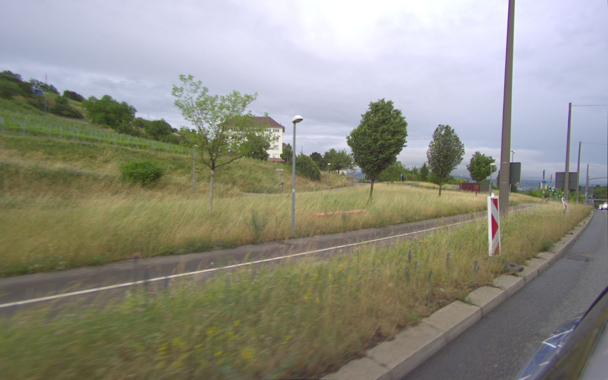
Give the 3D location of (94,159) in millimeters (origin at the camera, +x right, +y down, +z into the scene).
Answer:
(-18729, -2339, 28709)

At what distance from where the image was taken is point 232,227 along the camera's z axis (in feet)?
32.0

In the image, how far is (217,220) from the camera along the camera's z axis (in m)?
11.3

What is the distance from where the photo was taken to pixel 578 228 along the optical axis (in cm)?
1199

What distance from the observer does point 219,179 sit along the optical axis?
34.9 m

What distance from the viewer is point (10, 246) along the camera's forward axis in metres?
6.47

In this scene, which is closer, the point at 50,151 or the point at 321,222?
the point at 321,222

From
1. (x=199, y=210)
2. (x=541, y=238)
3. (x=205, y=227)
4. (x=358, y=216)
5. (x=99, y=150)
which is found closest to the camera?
(x=541, y=238)

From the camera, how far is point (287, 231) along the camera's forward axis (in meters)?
10.9

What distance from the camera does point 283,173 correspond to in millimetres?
45697

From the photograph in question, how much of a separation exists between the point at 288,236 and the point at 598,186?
89.8 metres

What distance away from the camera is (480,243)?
23.3 feet

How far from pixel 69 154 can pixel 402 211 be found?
1099 inches

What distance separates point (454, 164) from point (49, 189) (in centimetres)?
3191

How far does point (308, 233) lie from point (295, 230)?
0.47m

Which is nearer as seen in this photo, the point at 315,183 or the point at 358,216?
the point at 358,216

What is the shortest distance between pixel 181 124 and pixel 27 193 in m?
11.2

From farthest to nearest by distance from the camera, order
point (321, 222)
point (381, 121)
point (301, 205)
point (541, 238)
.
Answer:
point (381, 121) > point (301, 205) > point (321, 222) > point (541, 238)

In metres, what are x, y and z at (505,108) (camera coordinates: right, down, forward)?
(8.96, -3.27, 13.69)

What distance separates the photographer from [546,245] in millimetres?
7284

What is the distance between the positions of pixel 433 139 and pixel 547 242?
84.0 feet

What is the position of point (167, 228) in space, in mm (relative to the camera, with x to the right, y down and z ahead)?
(-3824, 1182, 9092)

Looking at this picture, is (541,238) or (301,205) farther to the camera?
(301,205)
